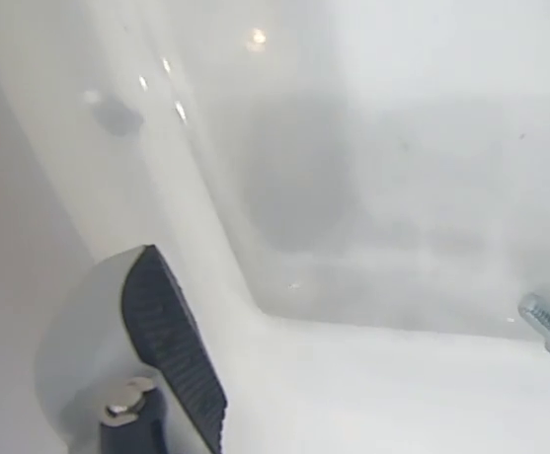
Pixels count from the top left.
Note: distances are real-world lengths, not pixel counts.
Q: Based on this photo, what's the distance between point 59,52 and point 377,277? Roughly is fine. Reply in plain English.
A: I'd say 11 centimetres.
Q: From where this photo was taken, how far away is point 457,8? Roughly is fine. Reply in plain English.
A: 10 centimetres.
Q: How much distance separates the camera from point 392,159? Roughly is fine. Reply in plain English.
A: It's roughly 13 centimetres from the lens.
